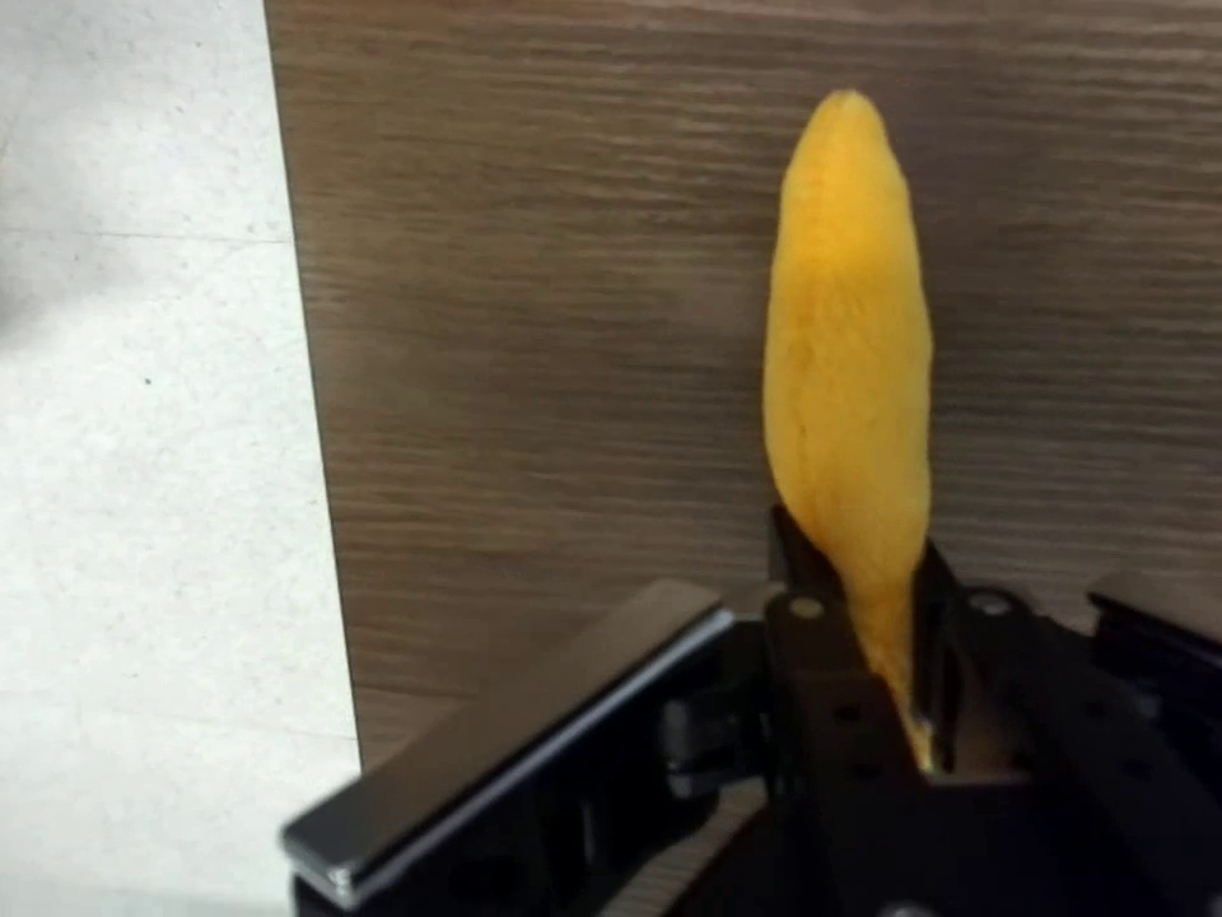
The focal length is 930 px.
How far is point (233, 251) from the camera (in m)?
0.962
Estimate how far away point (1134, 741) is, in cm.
9.3
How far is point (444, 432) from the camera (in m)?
0.204
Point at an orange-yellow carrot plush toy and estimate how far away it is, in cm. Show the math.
Position in the image: (848, 320)
Edge pixels: (763, 401), (928, 404)
Apparent size = sqrt((928 - 763)^2 + (404 - 401)^2) = 165 px
True size: about 2.6 cm
Depth = focal length * true size / apparent size = 930 * 2.6 / 165 = 14.7 cm
